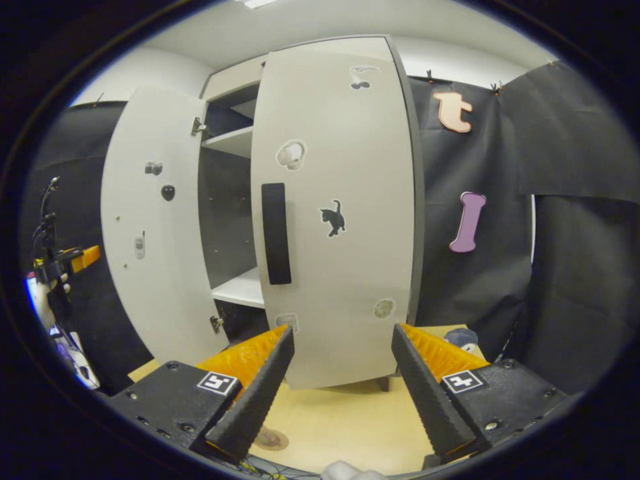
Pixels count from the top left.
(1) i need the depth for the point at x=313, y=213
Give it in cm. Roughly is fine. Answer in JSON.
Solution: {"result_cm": 27}
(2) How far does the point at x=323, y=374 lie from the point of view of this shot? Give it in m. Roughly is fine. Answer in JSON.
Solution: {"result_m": 0.32}
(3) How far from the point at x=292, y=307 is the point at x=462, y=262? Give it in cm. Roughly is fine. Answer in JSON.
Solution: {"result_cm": 88}
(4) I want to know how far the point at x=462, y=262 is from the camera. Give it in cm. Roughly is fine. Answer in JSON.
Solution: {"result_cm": 83}
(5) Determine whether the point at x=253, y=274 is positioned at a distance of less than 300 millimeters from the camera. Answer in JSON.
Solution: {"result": false}
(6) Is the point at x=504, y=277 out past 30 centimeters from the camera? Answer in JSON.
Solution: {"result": true}
